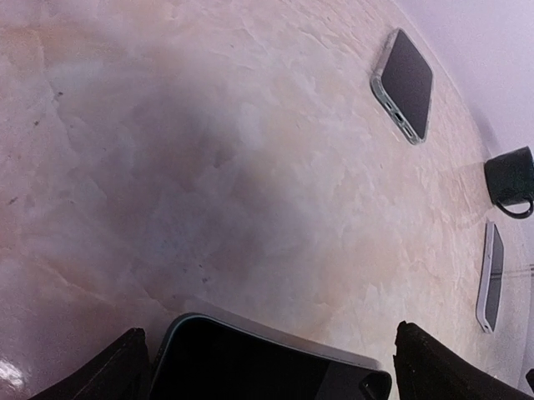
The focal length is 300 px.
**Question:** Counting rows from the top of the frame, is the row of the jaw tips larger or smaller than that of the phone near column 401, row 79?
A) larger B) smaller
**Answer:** A

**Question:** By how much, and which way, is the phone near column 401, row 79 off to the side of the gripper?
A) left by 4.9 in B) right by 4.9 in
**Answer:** B

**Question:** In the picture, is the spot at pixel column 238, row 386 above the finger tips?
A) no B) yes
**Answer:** A

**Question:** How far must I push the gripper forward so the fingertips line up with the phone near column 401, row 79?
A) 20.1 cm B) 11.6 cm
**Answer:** A

